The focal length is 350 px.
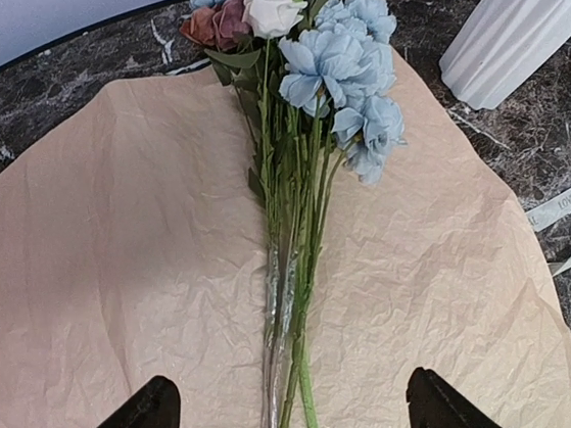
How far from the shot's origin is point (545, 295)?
0.265 meters

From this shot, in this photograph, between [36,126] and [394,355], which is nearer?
[394,355]

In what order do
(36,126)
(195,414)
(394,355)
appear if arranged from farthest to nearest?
(36,126) → (394,355) → (195,414)

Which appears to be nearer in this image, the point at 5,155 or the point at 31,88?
the point at 5,155

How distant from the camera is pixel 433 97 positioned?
0.317m

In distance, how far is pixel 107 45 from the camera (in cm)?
30.3

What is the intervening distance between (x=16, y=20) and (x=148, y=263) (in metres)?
0.324

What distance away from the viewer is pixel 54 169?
0.236 meters

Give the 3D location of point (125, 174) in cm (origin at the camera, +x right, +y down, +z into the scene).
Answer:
(-11.6, -2.8, 23.4)

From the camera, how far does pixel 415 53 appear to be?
0.333 meters

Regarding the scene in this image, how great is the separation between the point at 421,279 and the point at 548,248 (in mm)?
162

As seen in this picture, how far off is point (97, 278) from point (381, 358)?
0.716 feet

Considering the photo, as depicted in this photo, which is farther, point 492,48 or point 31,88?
point 31,88

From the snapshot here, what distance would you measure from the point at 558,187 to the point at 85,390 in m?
0.487

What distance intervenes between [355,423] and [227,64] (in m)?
0.289

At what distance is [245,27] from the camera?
24.6 cm

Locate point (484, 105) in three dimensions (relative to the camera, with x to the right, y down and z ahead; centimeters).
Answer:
(21.0, -11.3, 31.7)

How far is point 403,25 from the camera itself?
34.5 cm

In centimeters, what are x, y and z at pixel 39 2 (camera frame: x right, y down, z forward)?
(-26.8, -22.8, 26.6)

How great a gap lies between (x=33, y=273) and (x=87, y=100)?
16.6 cm

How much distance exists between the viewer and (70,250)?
230 millimetres

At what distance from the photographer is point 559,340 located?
0.255 meters

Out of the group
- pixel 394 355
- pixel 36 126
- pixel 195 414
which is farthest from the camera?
pixel 36 126
